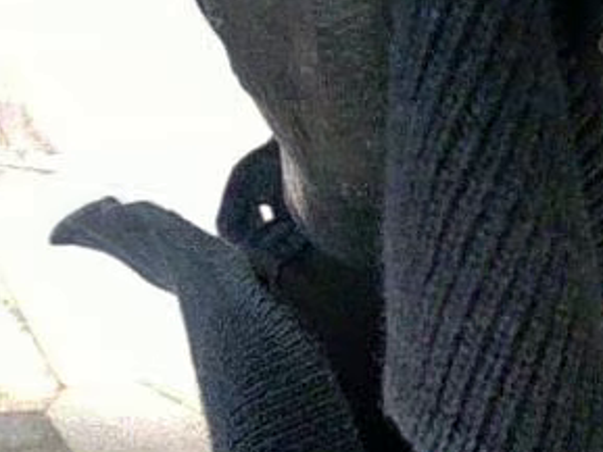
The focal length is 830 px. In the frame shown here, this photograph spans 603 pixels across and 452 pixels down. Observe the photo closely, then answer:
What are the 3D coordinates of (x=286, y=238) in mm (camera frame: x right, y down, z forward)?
(-2, 2, 107)

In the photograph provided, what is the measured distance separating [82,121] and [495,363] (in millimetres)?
855

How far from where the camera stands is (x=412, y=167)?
0.182 feet

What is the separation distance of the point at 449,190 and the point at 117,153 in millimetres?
852

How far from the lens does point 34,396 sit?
3.566 ft

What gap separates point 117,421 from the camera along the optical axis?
1.09 meters

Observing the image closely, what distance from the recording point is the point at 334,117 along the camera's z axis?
0.07 meters

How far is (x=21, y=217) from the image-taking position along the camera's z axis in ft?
3.11

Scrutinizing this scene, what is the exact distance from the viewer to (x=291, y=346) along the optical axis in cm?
9.4

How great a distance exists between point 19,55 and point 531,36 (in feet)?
2.80

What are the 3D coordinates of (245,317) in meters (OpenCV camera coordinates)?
(-0.006, 0.011, 0.098)

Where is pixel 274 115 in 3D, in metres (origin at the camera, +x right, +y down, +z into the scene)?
(-0.002, -0.010, 0.082)

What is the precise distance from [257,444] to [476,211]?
0.154ft

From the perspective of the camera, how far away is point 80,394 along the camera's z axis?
1.07 m

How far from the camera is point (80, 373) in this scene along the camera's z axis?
105.4 cm

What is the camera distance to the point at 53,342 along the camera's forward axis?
1033mm
